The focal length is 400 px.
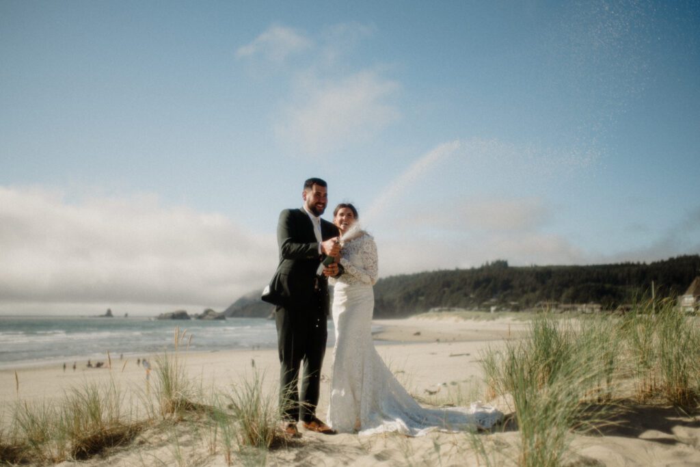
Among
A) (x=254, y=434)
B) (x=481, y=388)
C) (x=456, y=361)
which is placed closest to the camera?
(x=254, y=434)

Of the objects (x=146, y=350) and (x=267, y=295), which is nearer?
(x=267, y=295)

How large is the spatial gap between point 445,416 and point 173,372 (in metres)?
3.07

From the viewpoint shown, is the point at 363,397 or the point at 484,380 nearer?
the point at 363,397

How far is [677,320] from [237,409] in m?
4.89

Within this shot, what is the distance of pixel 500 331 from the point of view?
30.8m

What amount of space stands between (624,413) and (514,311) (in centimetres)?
5252

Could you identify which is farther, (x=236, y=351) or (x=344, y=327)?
(x=236, y=351)

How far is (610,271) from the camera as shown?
54750 mm

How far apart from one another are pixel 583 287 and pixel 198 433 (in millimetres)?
54828

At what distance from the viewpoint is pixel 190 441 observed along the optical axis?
3.86m

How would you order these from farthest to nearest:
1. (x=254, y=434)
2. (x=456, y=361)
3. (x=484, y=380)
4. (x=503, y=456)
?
(x=456, y=361) → (x=484, y=380) → (x=254, y=434) → (x=503, y=456)

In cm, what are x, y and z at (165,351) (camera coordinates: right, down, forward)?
(-210, 135, 458)

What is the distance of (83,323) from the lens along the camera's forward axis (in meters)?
68.7

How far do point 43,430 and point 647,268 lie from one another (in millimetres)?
57809

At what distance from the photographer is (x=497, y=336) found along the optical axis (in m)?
27.2

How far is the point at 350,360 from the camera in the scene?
420cm

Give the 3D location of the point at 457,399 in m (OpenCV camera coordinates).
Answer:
(1.49, 2.30, 5.59)

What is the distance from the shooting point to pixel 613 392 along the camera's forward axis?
4.13 meters

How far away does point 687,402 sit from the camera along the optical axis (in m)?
3.93

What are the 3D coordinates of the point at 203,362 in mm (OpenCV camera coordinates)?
(-5259, 4609, 14438)

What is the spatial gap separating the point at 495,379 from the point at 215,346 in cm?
2062

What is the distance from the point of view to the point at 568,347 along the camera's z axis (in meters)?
3.99
